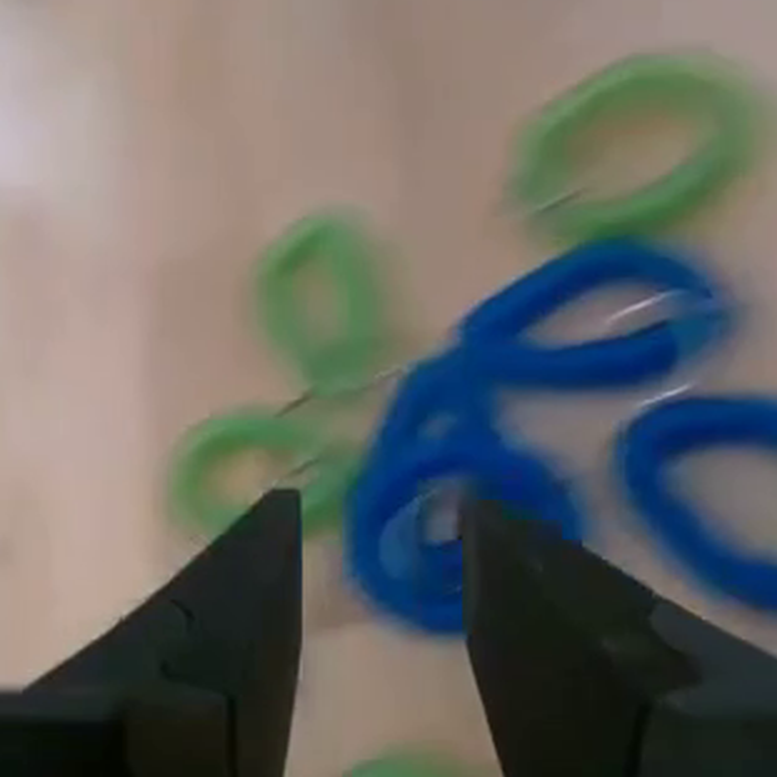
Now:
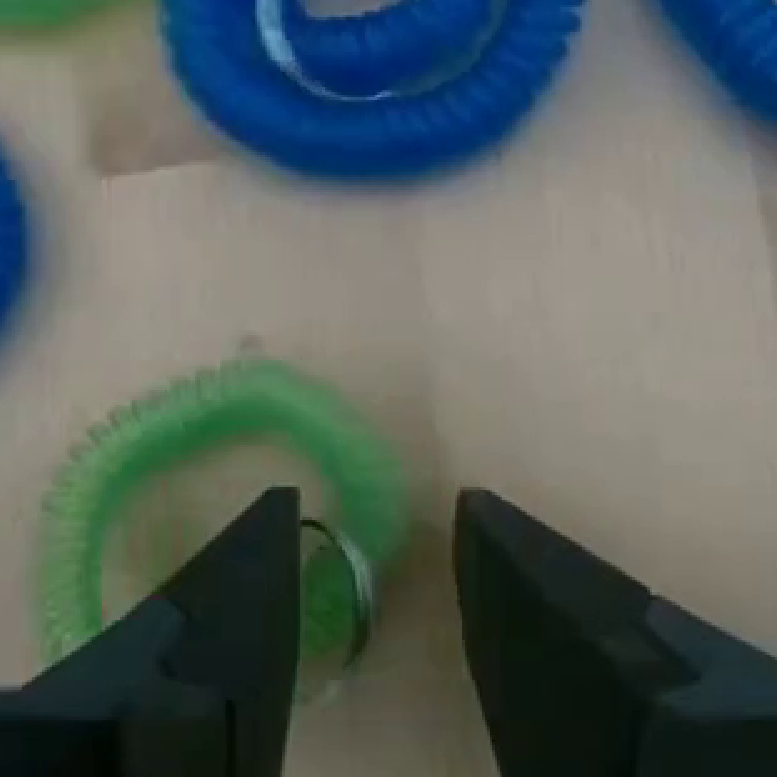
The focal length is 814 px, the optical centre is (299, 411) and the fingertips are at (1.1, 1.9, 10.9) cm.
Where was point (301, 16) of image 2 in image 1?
[421, 539]
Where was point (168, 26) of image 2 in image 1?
[348, 548]
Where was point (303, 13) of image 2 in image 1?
[423, 536]
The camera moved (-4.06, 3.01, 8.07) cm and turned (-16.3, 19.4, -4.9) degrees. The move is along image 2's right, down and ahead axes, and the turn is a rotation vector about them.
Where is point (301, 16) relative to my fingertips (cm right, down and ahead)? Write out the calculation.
In image 1: (421, 539)
Lens distortion: small
Without the rotation = (421, 539) rotated by (16.3, -19.4, 4.9) degrees = (140, 302)
Shift in y = 302 − 16 = 286 px
Pixels from centre = 302 − 411 = -109 px
Depth = (focal length × move down − pixels from centre × move ahead) / shift = (814 × 3.01 − (-109) × 8.07) / 286 = (2450.14 − (-879.63)) / 286 = 3329.77 / 286 = 11.6 cm
Right of the camera = (x − centre x) × depth / focal length = (301 − 299) × 11.6 / 814 = 0.0 cm
Down from the camera = (y − centre y) × depth / focal length = (16 − 411) × 11.6 / 814 = -5.6 cm
Offset = (right, down, depth) − fingertips = (0.0, -5.6, 11.6) − (1.1, 1.9, 10.9) = (-1.1, -7.5, 0.7) cm
Would closing now pinch that exact spot? no
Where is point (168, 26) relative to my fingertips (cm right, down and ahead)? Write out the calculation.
In image 1: (348, 548)
Lens distortion: small
Without the rotation = (348, 548) rotated by (16.3, -19.4, 4.9) degrees = (63, 305)
Shift in y = 305 − 26 = 279 px
Pixels from centre = 305 − 411 = -106 px
Depth = (focal length × move down − pixels from centre × move ahead) / shift = (814 × 3.01 − (-106) × 8.07) / 279 = (2450.14 − (-855.42)) / 279 = 3305.56 / 279 = 11.8 cm
Right of the camera = (x − centre x) × depth / focal length = (168 − 299) × 11.8 / 814 = -1.9 cm
Down from the camera = (y − centre y) × depth / focal length = (26 − 411) × 11.8 / 814 = -5.6 cm
Offset = (right, down, depth) − fingertips = (-1.9, -5.6, 11.8) − (1.1, 1.9, 10.9) = (-3.0, -7.5, 0.9) cm
Would closing now pinch that exact spot? no
